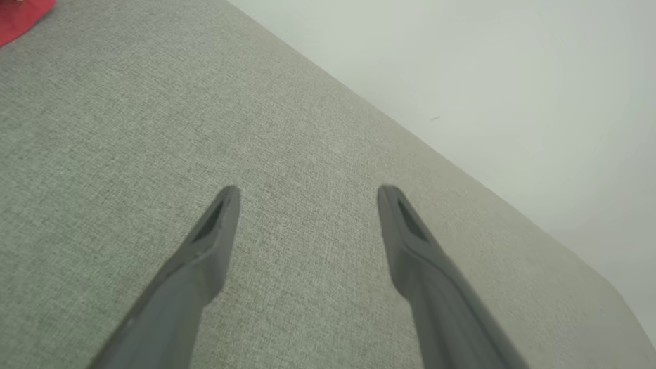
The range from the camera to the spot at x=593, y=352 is 36.3 centimeters.
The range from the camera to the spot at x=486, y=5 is 52.7 centimeters.
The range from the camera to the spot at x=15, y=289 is 12.3 centimeters.
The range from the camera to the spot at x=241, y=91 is 27.7 centimeters.
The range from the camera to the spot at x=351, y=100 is 41.4 centimeters.
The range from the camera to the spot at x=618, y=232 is 77.7 centimeters.
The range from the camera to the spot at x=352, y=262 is 23.0 centimeters.
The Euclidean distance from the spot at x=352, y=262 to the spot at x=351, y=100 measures 24.0 centimeters.
